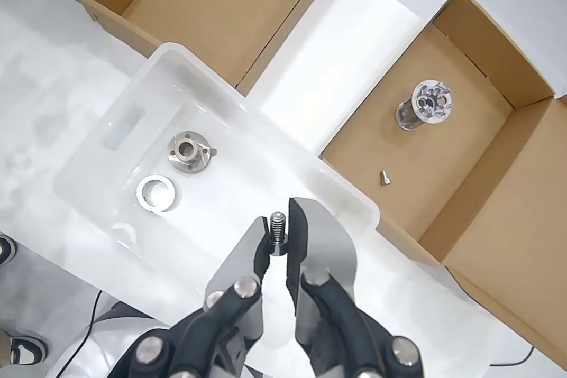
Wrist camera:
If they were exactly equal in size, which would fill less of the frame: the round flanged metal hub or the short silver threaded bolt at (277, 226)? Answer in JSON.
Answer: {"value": "the round flanged metal hub"}
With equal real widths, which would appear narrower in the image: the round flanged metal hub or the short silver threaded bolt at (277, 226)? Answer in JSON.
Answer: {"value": "the round flanged metal hub"}
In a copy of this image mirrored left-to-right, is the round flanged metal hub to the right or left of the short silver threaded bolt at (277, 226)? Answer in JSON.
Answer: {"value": "right"}
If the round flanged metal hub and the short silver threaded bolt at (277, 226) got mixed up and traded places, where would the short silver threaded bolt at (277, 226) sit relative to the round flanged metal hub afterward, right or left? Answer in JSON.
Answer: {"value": "left"}
